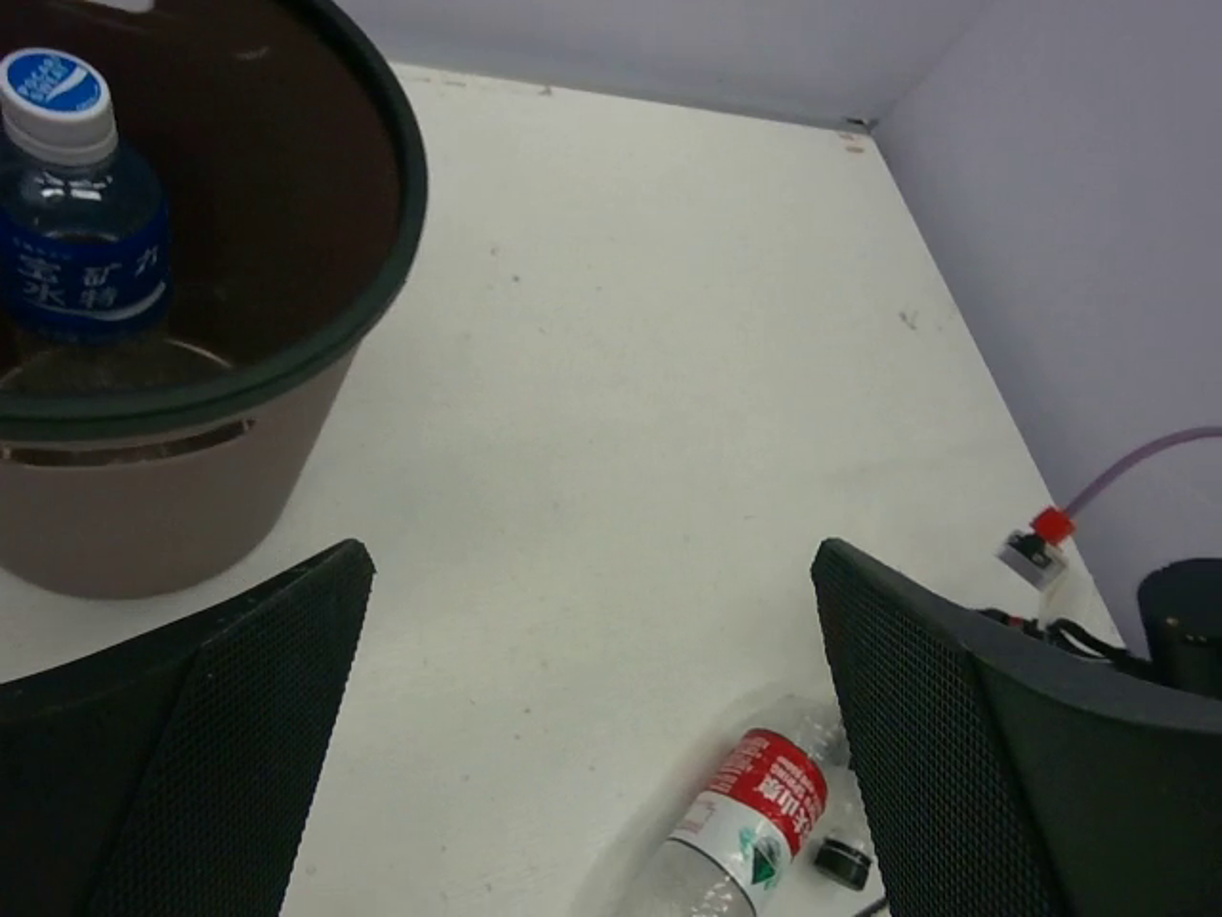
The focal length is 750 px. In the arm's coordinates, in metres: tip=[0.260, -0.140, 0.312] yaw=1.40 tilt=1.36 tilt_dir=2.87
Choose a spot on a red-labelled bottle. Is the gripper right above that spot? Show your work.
Red-labelled bottle: at (755, 812)
Where the gripper would land: (346, 760)
Offset right in the image ≈ 0.215 m
Offset up in the image ≈ -0.022 m
Image right, in the arm's axes = (cos(yaw), sin(yaw)) = (cos(1.40), sin(1.40)) = (0.170, 0.985)
Image up, in the arm's axes = (-sin(yaw), cos(yaw)) = (-0.985, 0.170)
Move = offset right × image right + offset up × image up = 0.215 × (0.170, 0.985) + (-0.022) × (-0.985, 0.170) = (0.058, 0.208) m
Goal = tip + move = (0.260, -0.140) + (0.058, 0.208) = (0.318, 0.068) m
Distance to move = √(0.058² + 0.208²) = 0.216 m
Lined up (within 0.02 m)? 0.216 ≥ 0.02, so no
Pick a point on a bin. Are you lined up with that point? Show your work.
Bin: at (191, 478)
Where the gripper would land: (346, 760)
Offset right in the image ≈ -0.086 m
Offset up in the image ≈ 0.062 m
Image right, in the arm's axes = (cos(yaw), sin(yaw)) = (cos(1.40), sin(1.40)) = (0.170, 0.985)
Image up, in the arm's axes = (-sin(yaw), cos(yaw)) = (-0.985, 0.170)
Move = offset right × image right + offset up × image up = -0.086 × (0.170, 0.985) + 0.062 × (-0.985, 0.170) = (-0.076, -0.074) m
Goal = tip + move = (0.260, -0.140) + (-0.076, -0.074) = (0.184, -0.214) m
Distance to move = √((-0.076)² + (-0.074)²) = 0.106 m
Lined up (within 0.02 m)? 0.106 ≥ 0.02, so no
